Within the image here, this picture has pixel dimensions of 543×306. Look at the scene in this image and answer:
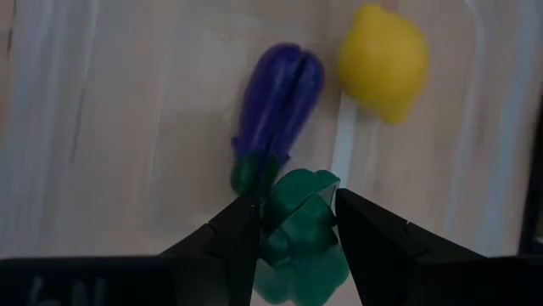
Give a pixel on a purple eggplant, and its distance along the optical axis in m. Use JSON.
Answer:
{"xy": [276, 110], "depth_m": 0.120}

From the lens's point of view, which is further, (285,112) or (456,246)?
(285,112)

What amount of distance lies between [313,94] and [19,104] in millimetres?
130

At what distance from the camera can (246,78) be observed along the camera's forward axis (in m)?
0.149

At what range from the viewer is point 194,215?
14.6 cm

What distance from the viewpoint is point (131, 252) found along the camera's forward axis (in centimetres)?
13.8

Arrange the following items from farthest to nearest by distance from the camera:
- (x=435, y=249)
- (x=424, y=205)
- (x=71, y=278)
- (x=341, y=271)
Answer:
(x=424, y=205), (x=341, y=271), (x=435, y=249), (x=71, y=278)

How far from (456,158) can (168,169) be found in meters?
0.200

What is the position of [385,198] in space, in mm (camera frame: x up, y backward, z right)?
(-28, -184, 75)

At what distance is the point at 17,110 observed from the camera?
0.392 feet

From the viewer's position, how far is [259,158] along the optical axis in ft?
0.395

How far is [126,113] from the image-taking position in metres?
0.133

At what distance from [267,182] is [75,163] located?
3.59 inches

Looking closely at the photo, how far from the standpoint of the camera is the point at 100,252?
0.440 ft

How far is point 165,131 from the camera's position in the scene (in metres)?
0.139

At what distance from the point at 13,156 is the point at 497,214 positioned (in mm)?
318

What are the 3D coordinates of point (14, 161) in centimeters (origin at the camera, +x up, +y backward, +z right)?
(-0.3, -12.1, -11.5)

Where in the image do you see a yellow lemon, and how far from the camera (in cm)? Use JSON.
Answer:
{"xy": [383, 59], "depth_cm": 12.7}

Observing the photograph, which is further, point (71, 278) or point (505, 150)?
point (505, 150)
